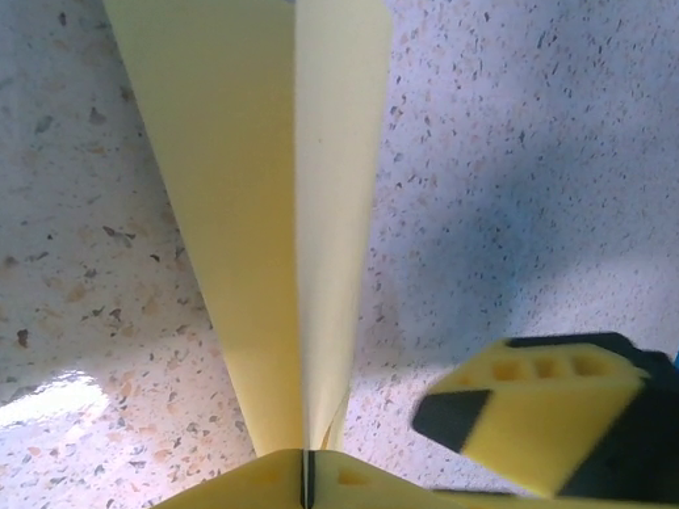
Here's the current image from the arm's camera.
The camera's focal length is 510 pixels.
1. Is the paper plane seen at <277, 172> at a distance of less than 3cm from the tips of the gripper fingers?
no
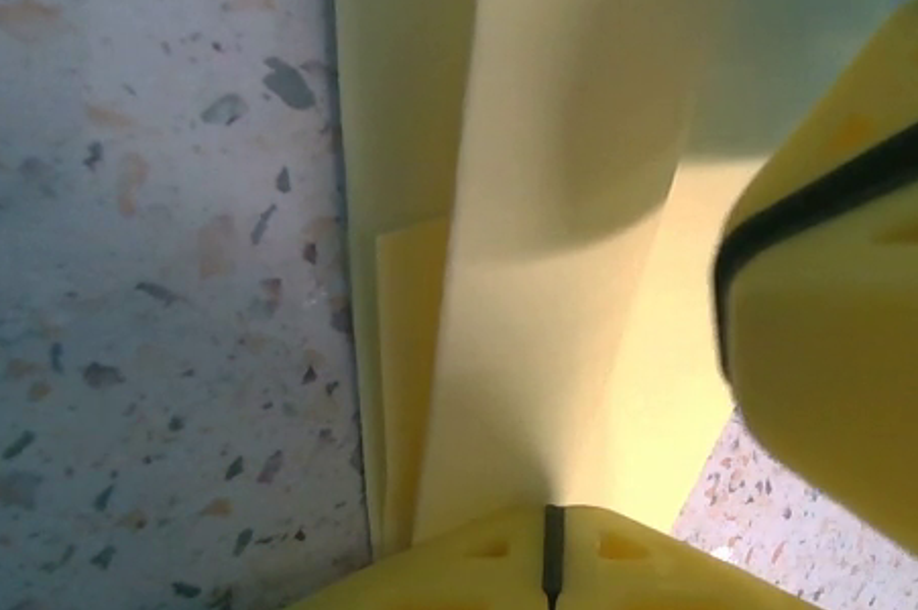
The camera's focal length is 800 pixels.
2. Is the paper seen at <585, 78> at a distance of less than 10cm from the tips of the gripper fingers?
yes
